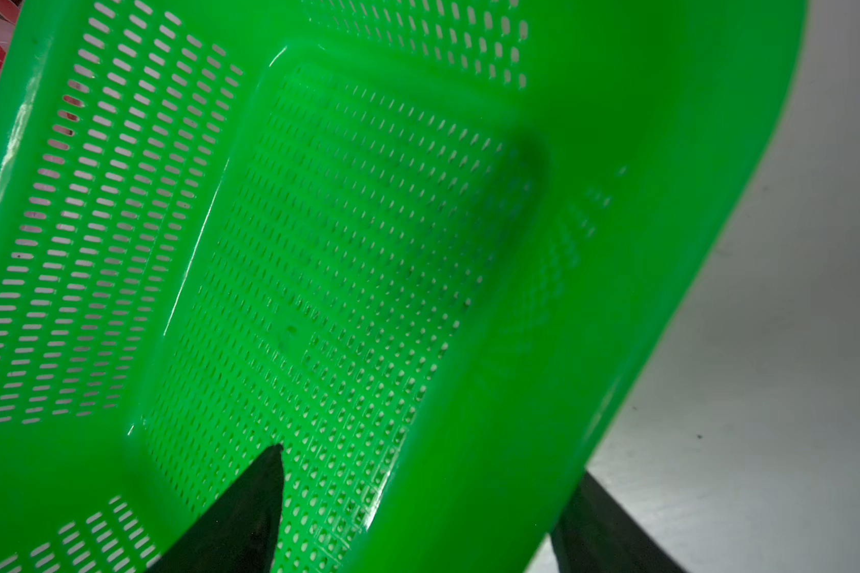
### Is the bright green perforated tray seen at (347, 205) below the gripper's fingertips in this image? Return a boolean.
False

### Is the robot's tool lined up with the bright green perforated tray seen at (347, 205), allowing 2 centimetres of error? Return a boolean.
False

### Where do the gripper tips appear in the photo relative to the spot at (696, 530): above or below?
Above

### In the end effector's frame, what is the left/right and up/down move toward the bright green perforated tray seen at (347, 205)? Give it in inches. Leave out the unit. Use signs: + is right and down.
[-1.6, -1.1]

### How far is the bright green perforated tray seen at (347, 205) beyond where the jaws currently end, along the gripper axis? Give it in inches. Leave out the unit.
5.1

